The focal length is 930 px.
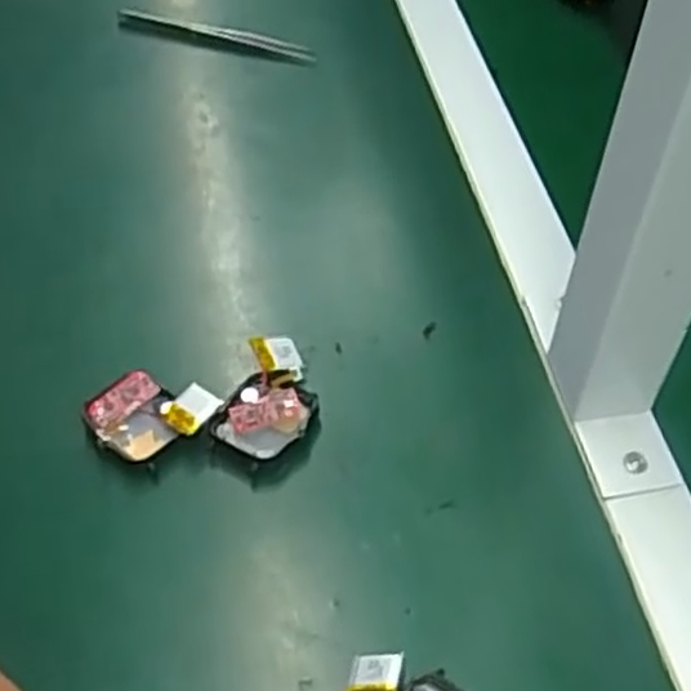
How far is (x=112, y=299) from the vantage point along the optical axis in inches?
18.57

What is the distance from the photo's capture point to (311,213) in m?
0.51

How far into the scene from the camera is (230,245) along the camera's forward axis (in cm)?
49.4

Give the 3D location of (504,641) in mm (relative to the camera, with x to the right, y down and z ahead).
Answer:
(63, 116, 365)

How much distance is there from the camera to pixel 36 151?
544 mm

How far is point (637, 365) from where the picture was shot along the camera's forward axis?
15.65 inches

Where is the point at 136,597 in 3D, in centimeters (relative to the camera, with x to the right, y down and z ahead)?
(-8.3, 10.0, 37.9)

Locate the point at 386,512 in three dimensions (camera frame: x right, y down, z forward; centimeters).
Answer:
(1.8, 7.2, 40.1)

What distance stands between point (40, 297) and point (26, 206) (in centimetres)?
6.6

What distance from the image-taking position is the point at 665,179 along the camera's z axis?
0.32m

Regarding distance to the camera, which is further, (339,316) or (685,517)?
(339,316)

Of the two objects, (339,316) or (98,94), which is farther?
(98,94)

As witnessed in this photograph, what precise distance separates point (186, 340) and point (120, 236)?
2.99 inches

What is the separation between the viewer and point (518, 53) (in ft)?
2.25

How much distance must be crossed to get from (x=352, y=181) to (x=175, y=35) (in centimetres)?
18.0

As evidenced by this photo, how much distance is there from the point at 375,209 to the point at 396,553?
0.20 m

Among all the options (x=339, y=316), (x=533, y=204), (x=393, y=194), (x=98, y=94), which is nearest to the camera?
(x=339, y=316)

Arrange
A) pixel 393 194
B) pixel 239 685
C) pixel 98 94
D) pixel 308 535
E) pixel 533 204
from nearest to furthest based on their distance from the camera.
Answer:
pixel 239 685 < pixel 308 535 < pixel 393 194 < pixel 98 94 < pixel 533 204

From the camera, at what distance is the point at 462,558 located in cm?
38.5

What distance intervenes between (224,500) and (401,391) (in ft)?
0.32

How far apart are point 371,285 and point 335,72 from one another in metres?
0.18

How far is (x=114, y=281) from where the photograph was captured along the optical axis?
0.48m
